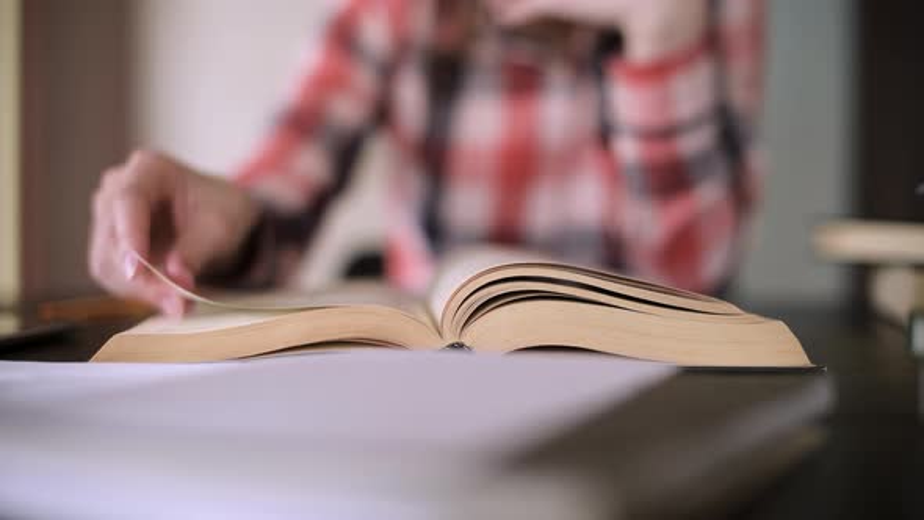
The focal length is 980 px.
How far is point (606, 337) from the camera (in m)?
0.37
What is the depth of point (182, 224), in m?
0.56
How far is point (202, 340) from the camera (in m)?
0.38
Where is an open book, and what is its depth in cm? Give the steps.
Pixel: (475, 318)
Opposite edges: (99, 356), (782, 325)
Span in the image = sqrt((782 - 99)^2 + (356 - 325)^2) = 684 px
Physical span ≈ 26.5 cm
Distance = focal length * physical span / span in the image = 980 * 26.5 / 684 = 38.0 cm
